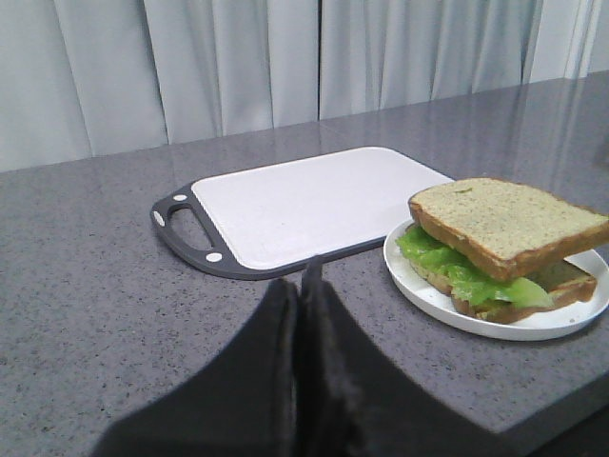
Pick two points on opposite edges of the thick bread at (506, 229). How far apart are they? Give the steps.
True size ≈ 13.6 cm
Opposite edges: (412, 196), (572, 253)
Size in pixels = √((572 - 412)² + (253 - 196)²) = 170 px
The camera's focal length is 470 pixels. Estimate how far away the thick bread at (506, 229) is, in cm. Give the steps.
Distance from the camera = focal length · true size / size in pixels = 470 · 13.6 / 170 = 37.6 cm
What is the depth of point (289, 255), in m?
0.442
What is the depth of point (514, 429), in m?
0.282
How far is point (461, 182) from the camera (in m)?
0.451
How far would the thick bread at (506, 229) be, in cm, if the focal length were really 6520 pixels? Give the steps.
Distance from the camera = focal length · true size / size in pixels = 6520 · 13.6 / 170 = 521.6 cm
